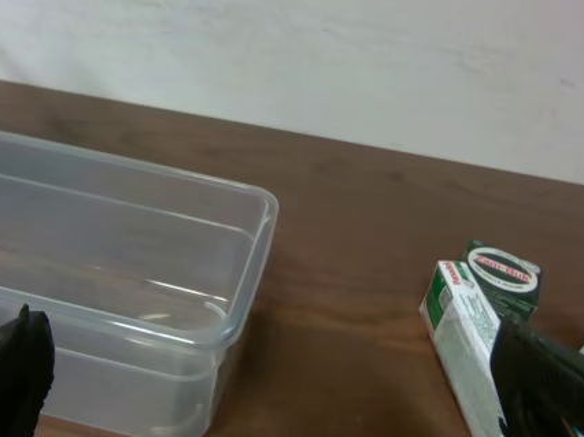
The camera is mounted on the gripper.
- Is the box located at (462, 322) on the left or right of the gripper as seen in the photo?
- Right.
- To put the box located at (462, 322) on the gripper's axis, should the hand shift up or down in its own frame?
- Down.
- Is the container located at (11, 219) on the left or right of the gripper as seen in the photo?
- Left.
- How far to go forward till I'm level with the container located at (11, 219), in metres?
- Approx. 0.223 metres.
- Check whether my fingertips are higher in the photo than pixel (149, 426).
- Yes.
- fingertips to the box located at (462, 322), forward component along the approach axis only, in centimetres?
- Approx. 15.0 centimetres.
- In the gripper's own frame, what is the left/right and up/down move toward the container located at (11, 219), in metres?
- Left 0.199 metres / down 0.090 metres.
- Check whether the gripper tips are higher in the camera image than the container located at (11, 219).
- No.
